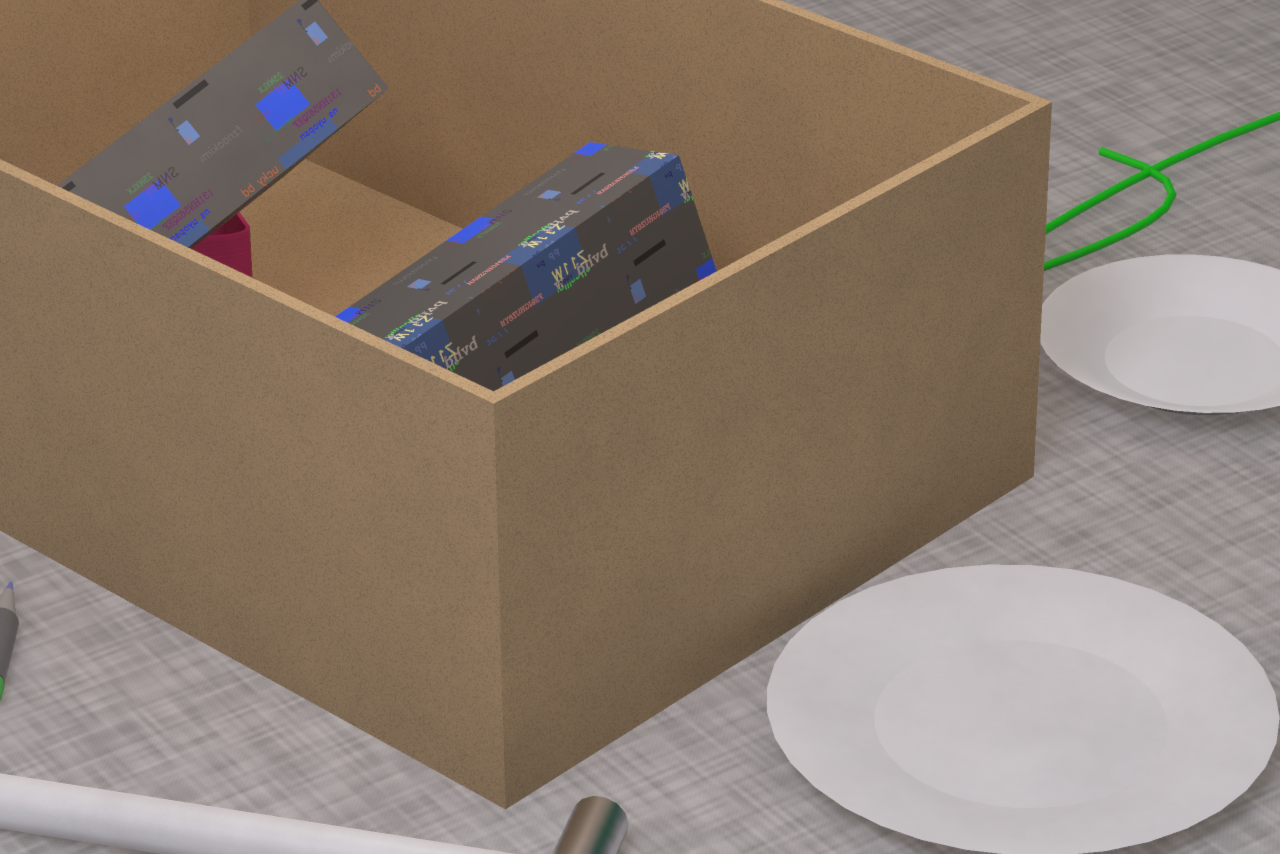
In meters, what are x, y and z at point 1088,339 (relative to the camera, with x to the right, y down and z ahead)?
(0.248, -0.048, 2.300)

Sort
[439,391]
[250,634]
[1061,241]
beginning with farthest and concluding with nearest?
[1061,241] → [250,634] → [439,391]

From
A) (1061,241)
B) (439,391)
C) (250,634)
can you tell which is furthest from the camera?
(1061,241)

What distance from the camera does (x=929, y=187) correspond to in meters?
2.024

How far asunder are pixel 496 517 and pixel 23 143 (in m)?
0.637

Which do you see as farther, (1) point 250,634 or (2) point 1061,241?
(2) point 1061,241

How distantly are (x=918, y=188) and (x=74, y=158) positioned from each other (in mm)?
618

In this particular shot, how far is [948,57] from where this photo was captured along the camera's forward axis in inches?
103.48

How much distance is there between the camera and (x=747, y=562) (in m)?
2.019

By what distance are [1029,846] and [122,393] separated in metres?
0.496

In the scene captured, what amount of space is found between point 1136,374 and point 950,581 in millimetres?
251

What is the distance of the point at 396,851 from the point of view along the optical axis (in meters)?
1.872

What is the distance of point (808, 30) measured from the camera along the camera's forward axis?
2168mm

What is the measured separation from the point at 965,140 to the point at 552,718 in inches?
14.05

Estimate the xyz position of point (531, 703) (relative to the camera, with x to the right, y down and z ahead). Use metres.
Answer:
(-0.050, 0.128, 1.926)

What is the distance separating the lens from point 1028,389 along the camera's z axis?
2158 mm

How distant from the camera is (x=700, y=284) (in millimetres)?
1919

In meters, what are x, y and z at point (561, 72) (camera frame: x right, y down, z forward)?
(-0.044, -0.198, 2.315)

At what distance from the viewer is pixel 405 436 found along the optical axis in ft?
6.172

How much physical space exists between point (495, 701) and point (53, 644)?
27.0 cm

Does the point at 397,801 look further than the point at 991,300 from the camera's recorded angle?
No

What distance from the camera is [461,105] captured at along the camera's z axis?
2.386 metres
